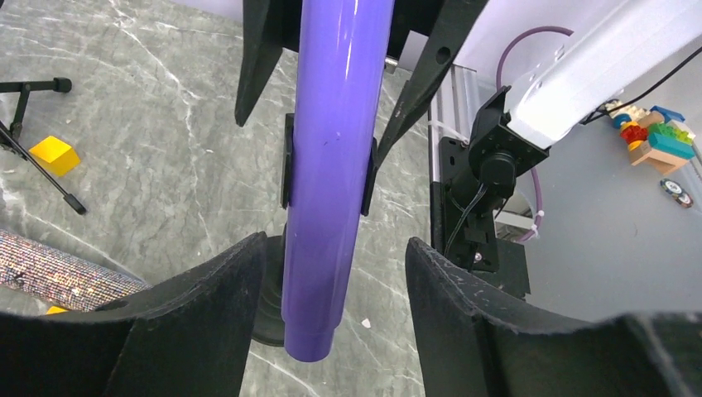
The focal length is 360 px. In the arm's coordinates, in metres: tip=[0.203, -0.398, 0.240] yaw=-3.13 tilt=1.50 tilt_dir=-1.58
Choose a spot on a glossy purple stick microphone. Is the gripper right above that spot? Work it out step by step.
Glossy purple stick microphone: pixel (335, 165)
Where the gripper would land: (335, 242)
Error right in the image ≈ -0.006 m
Error up in the image ≈ 0.017 m
Image right, in the arm's axes = (cos(yaw), sin(yaw)) = (cos(-3.13), sin(-3.13)) = (-1.000, -0.012)
Image up, in the arm's axes = (-sin(yaw), cos(yaw)) = (0.012, -1.000)
Move = error right × image right + error up × image up = -0.006 × (-1.000, -0.012) + 0.017 × (0.012, -1.000) = (0.006, -0.017) m
Target = tip + move = (0.203, -0.398) + (0.006, -0.017) = (0.209, -0.415) m
Distance to move = √(0.006² + (-0.017)²) = 0.018 m
Lined up (within 0.02 m)? 0.018 < 0.02, so yes
